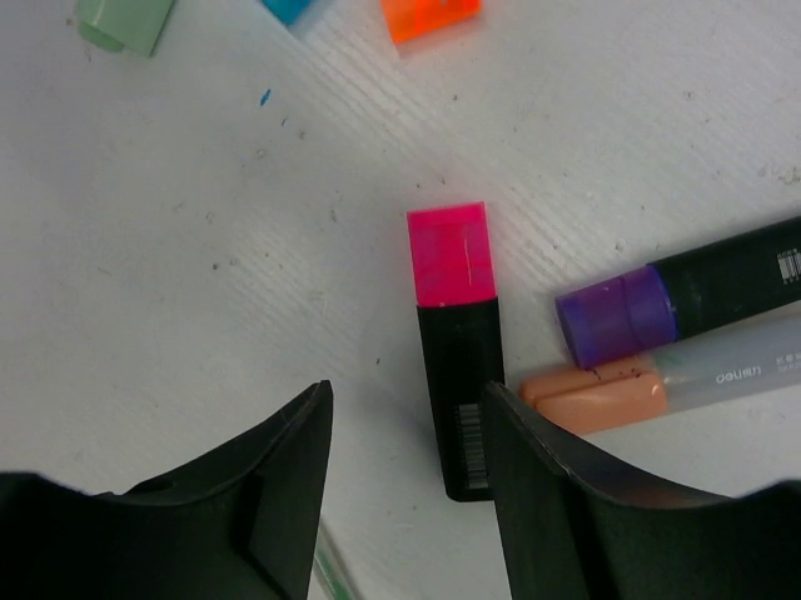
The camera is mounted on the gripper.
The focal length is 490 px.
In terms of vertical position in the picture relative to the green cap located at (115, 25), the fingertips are further down.
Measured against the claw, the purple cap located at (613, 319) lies right.
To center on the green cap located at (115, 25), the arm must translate left.
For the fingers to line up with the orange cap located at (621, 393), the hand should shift 7 centimeters right.
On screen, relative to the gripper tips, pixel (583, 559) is lower.
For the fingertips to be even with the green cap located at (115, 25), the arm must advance 9 centimeters.
